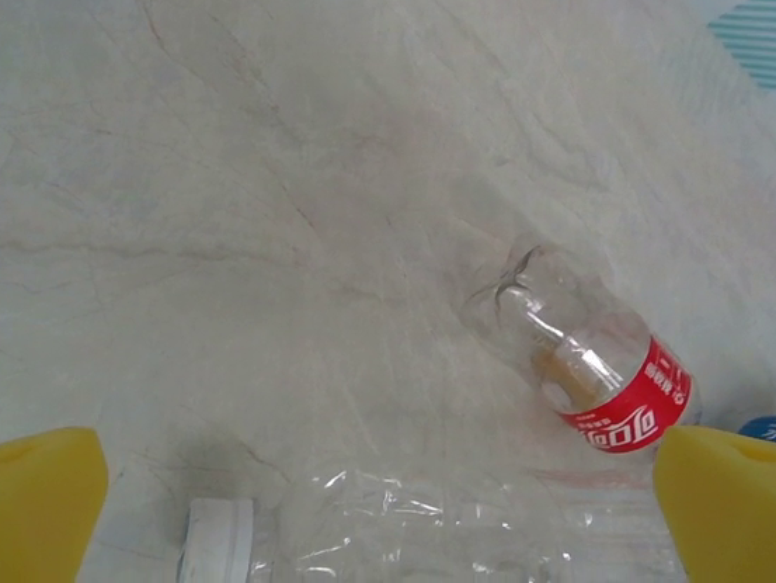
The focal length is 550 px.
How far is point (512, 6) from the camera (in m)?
0.36
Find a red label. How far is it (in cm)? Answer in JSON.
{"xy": [625, 424], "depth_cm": 24.4}
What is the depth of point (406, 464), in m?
0.24
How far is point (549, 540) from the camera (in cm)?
26.7
